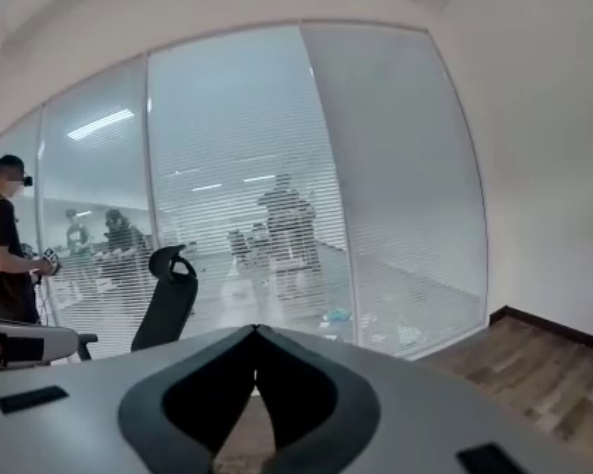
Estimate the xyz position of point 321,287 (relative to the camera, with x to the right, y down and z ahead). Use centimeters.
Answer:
(13.6, 26.7, 112.8)

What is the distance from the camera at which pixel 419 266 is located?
1.180 metres

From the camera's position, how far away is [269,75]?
1.027 meters

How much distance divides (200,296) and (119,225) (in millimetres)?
628

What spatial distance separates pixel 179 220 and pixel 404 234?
4.025 ft

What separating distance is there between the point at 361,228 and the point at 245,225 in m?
0.607

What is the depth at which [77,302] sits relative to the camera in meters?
0.942

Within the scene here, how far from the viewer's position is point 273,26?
999 mm

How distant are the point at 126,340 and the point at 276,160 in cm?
140.4

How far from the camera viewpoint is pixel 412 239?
3.824 feet

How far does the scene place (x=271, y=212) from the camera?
3.534 feet

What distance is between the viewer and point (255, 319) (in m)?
1.099

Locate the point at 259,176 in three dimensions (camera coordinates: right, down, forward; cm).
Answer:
(-18.5, -31.4, 105.9)

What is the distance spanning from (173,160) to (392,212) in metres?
1.235

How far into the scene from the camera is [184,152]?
1.000m

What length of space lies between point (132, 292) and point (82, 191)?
72.5 centimetres

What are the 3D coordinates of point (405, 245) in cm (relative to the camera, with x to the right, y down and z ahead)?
(60.7, 5.2, 116.3)

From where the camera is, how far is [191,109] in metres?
0.986
